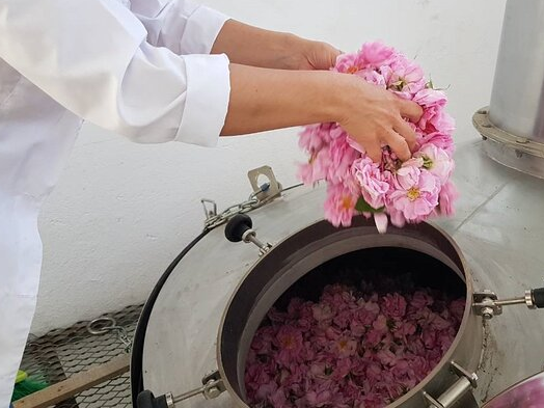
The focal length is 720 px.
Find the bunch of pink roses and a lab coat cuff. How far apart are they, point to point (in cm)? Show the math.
Bunch of pink roses: at (390, 175), depth ≈ 111.5 cm
Lab coat cuff: at (205, 99), depth ≈ 99.5 cm
Offset in the image plane ≈ 28.5 cm
Depth offset = 111.5 - 99.5 = 12.0 cm
Straight-line distance = √(offset in the image plane² + depth offset²) = √(28.5² + 12.0²) = 30.9 cm
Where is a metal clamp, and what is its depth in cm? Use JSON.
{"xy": [529, 299], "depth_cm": 118.9}
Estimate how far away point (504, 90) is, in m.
1.58
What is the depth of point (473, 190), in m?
1.54
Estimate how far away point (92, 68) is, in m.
0.95
